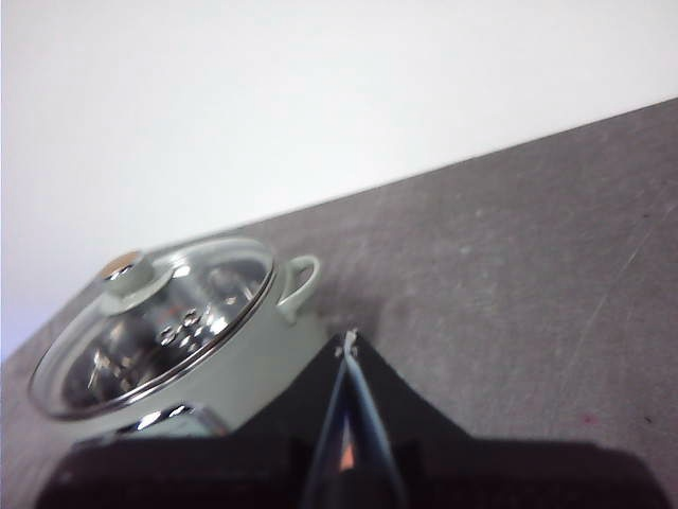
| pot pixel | <260, 355> |
